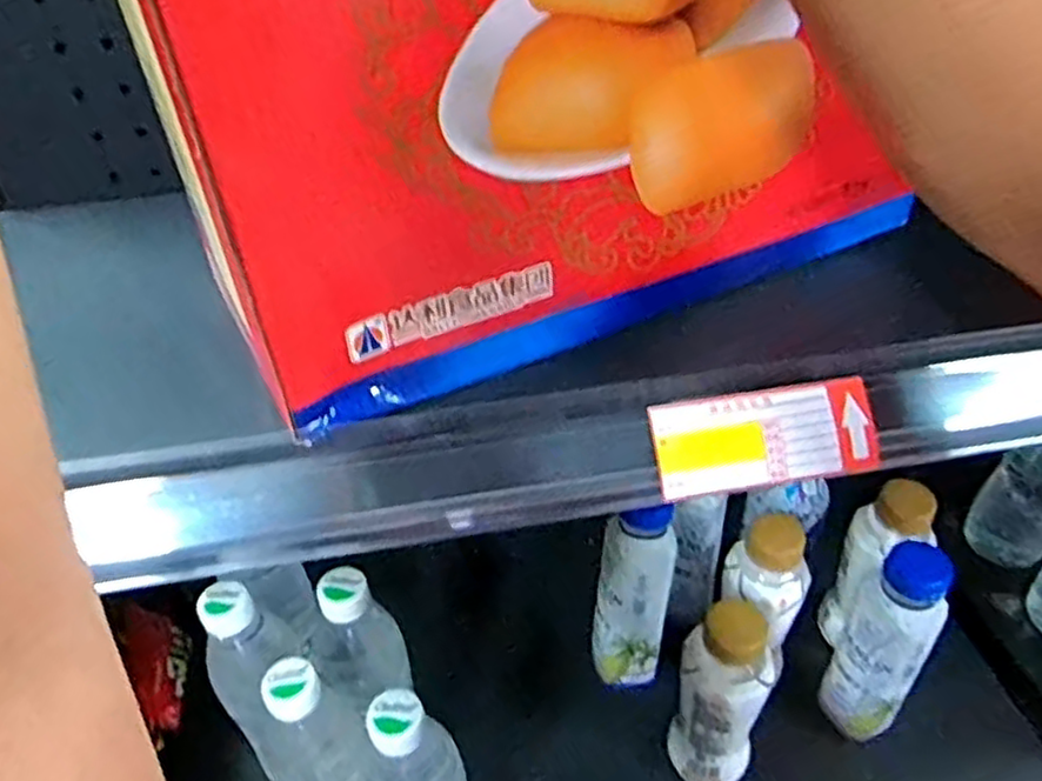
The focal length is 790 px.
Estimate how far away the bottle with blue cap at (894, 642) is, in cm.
58.5
